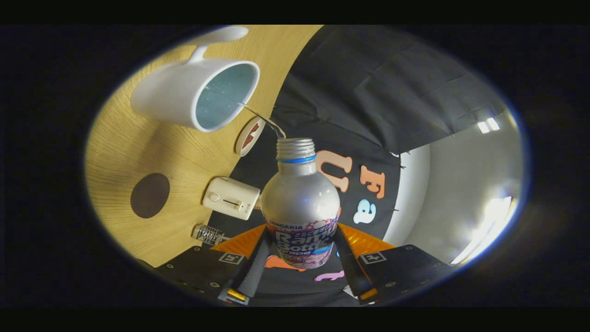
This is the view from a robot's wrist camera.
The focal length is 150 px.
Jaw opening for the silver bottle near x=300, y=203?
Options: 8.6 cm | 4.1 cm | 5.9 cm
5.9 cm

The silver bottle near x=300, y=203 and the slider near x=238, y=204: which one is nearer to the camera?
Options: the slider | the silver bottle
the silver bottle

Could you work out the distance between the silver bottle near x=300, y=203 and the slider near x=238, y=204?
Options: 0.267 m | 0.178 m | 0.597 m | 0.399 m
0.399 m

